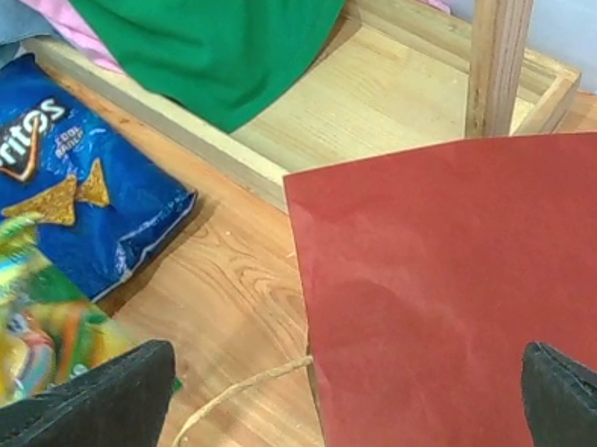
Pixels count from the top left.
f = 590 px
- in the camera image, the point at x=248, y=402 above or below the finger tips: Below.
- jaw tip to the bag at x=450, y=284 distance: 194 mm.
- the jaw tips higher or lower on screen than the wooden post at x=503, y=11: Lower.
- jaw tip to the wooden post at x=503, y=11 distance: 260 mm.
